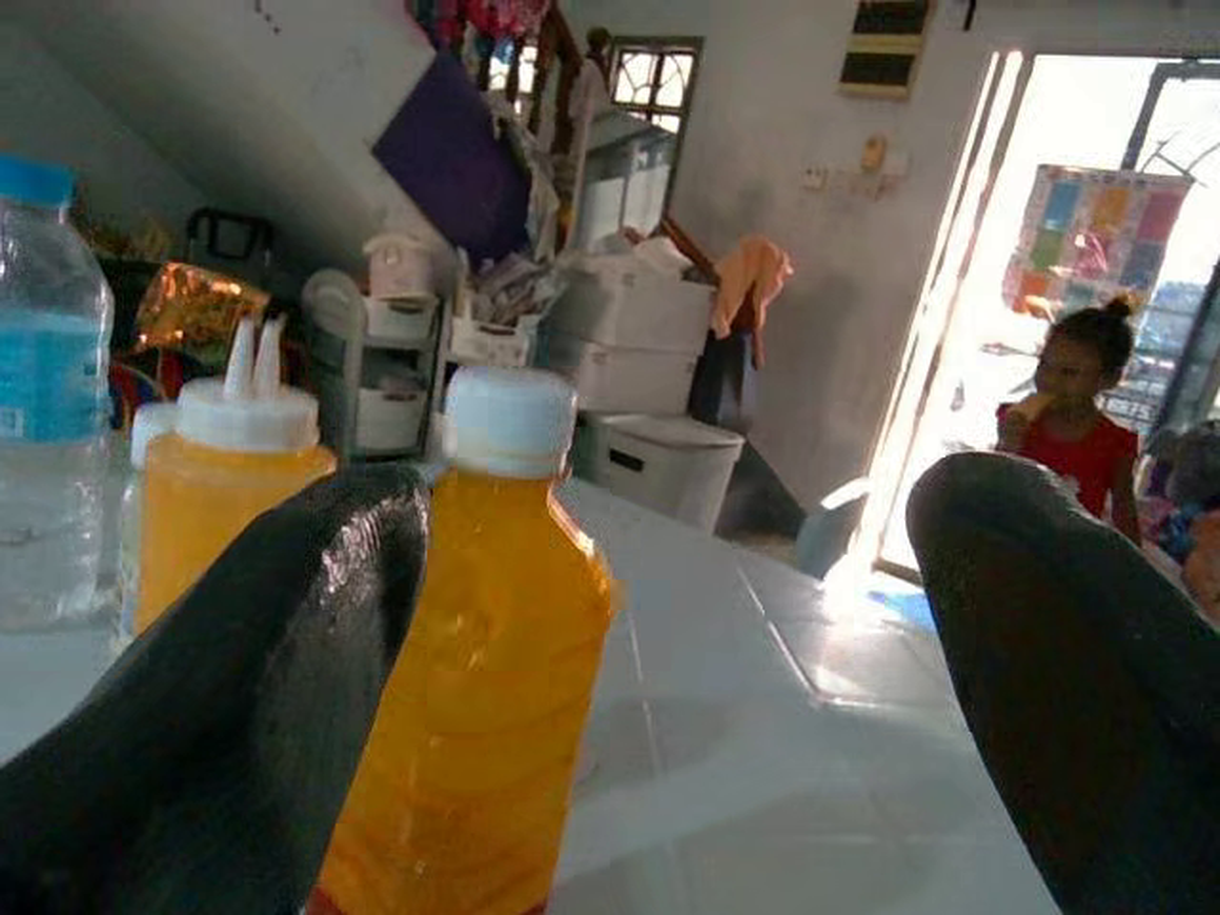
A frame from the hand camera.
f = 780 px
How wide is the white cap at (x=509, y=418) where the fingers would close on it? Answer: 27 millimeters, roughly.
